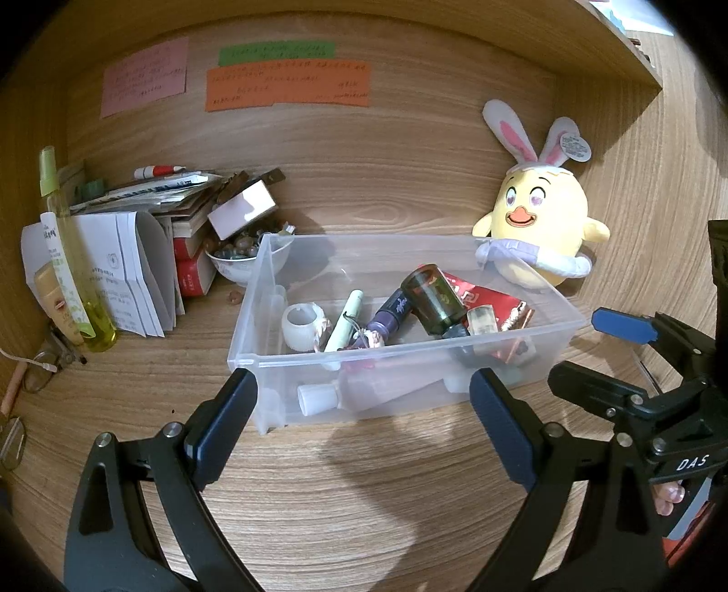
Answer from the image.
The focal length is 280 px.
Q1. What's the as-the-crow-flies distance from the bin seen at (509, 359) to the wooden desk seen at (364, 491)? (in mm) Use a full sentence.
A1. The actual distance between the bin seen at (509, 359) and the wooden desk seen at (364, 491) is close to 133 mm.

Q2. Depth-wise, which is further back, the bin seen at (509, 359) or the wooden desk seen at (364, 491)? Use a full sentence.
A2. Of the bin seen at (509, 359) and the wooden desk seen at (364, 491), the camera is farther from the bin.

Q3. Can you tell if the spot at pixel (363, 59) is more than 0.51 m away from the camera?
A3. nope

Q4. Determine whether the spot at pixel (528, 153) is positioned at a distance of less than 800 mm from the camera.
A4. yep

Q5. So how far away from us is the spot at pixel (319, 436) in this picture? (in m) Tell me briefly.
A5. The depth of the spot at pixel (319, 436) is 0.173 m.

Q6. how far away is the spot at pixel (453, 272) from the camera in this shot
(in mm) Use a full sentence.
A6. The spot at pixel (453, 272) lies at roughly 319 mm from the camera.

